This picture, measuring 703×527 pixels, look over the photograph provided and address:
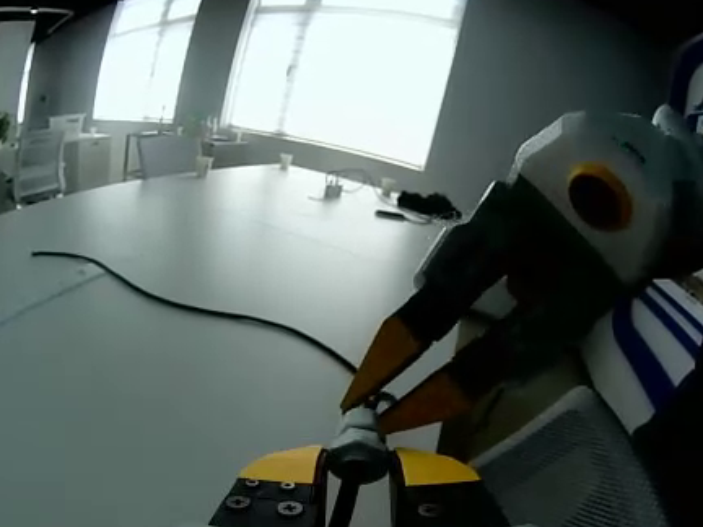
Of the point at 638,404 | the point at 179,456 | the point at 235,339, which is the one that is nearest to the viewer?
the point at 179,456

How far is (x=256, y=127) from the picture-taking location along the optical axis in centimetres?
283.9

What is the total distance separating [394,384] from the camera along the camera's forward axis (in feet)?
1.356

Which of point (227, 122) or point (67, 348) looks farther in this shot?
point (227, 122)

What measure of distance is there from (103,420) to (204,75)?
3.467 meters

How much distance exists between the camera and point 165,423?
0.274 metres

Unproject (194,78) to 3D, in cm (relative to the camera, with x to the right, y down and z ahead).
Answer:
(-156.1, -188.5, 284.7)

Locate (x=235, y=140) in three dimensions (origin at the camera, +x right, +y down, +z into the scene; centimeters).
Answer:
(-99.6, -107.3, 272.6)

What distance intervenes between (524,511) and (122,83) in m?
4.919

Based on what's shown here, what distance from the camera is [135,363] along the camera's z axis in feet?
1.096

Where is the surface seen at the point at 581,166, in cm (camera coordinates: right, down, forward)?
(8.3, -3.7, 10.2)

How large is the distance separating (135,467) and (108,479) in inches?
1.20

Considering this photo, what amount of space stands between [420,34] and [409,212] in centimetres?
168.6

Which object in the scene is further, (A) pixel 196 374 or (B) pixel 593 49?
(B) pixel 593 49

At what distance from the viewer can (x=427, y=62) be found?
2220 millimetres

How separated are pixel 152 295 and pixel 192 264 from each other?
0.140 meters

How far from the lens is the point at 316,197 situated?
4.464 feet

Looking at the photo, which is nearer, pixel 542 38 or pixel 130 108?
pixel 542 38

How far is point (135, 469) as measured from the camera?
0.709 feet

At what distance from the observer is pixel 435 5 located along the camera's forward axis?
80.91 inches

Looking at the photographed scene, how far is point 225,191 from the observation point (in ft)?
3.840

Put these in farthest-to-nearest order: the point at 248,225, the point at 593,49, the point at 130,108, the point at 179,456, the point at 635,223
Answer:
1. the point at 130,108
2. the point at 593,49
3. the point at 248,225
4. the point at 179,456
5. the point at 635,223
